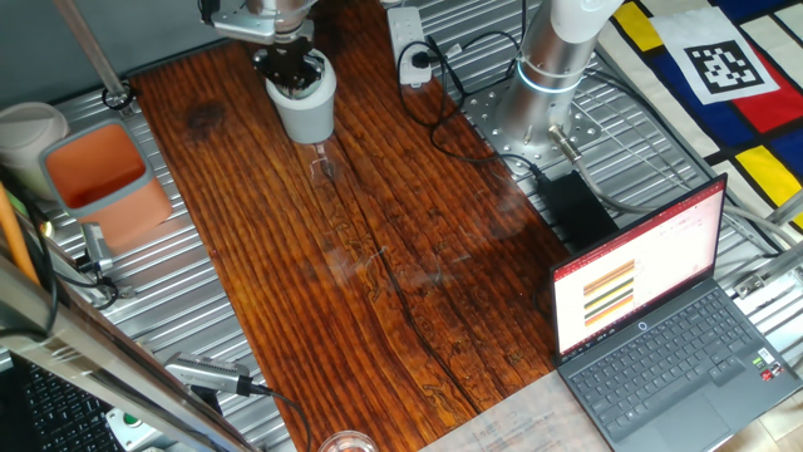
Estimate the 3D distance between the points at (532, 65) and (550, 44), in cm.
6.8
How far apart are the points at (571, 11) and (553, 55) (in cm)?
10.6
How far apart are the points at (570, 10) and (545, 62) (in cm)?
12.9
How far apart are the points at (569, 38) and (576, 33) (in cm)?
1.5
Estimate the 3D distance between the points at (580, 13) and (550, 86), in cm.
17.6
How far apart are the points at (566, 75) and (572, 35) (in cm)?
9.9
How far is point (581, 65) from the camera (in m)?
1.040
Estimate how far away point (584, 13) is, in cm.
91.2
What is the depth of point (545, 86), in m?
1.074
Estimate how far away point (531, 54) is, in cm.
103.9
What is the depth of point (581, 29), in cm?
94.6
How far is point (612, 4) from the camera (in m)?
0.904
